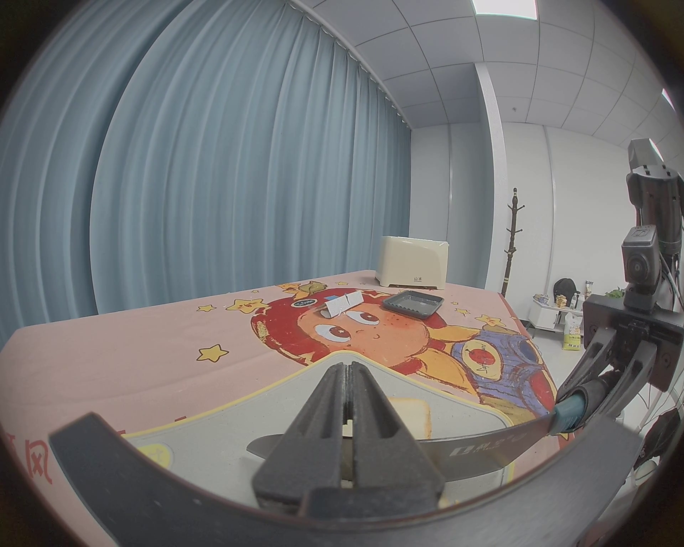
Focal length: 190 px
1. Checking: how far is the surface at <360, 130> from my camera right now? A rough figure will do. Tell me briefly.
Close to 5 feet.
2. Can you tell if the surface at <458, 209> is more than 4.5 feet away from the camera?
Yes
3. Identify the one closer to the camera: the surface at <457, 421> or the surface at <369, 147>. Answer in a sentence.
The surface at <457, 421> is closer.
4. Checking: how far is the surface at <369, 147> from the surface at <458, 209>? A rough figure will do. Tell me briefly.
Around 5 feet.
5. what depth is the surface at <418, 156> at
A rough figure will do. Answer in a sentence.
It's about 8 feet away.
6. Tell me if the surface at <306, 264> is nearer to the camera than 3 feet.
No
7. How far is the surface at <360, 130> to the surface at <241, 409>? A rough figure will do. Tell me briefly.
Looks like 7 feet.
